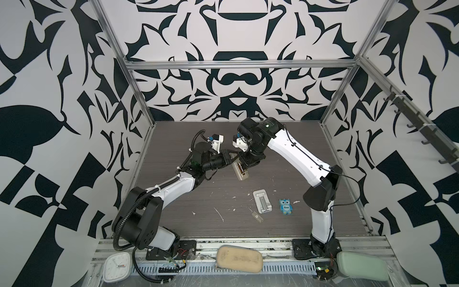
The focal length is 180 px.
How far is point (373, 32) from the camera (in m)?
0.822
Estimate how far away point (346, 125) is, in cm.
104.0
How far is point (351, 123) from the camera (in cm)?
100.0
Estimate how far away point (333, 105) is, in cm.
114.4
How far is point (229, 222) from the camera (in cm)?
83.1
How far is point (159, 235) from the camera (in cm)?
55.6
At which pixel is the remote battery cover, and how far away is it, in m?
(255, 214), 0.844 m
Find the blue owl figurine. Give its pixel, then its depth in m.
(286, 207), 0.851 m
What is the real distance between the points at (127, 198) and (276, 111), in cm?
101.0
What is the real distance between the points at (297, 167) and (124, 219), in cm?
45.7
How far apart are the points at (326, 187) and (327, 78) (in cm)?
80.9
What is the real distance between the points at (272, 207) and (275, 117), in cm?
62.8
